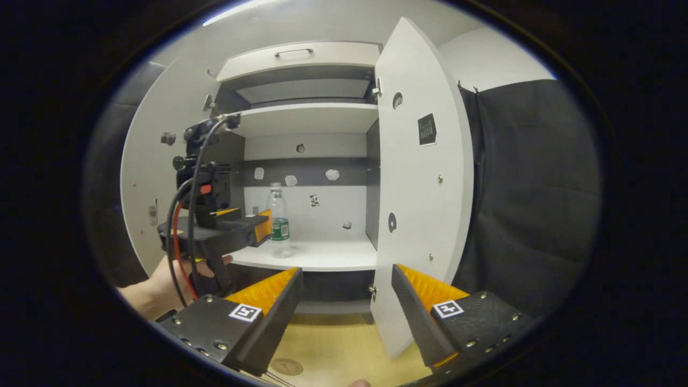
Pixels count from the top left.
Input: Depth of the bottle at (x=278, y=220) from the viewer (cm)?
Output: 49.7 centimeters
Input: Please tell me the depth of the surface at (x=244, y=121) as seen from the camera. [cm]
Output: 41.2 centimeters
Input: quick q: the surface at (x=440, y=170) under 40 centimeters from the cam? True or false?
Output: true
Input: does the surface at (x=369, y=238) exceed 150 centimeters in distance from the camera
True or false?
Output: false
